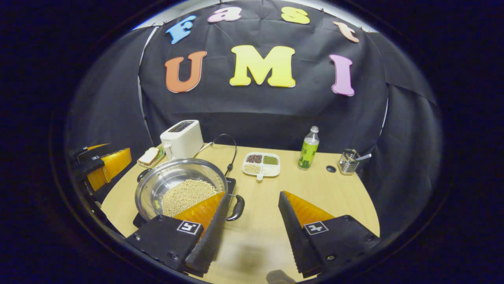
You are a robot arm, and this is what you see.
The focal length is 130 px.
Depth estimate for the small tray at [268, 170], please. -> 508mm
distance from camera to the white toaster? -> 455mm
Quick check: how far is the white toaster at [181, 138] from the small tray at [268, 170]? -> 389mm
Before I pick it up, is the small tray at [268, 170] wider than 67mm? Reply YES or NO. -> YES
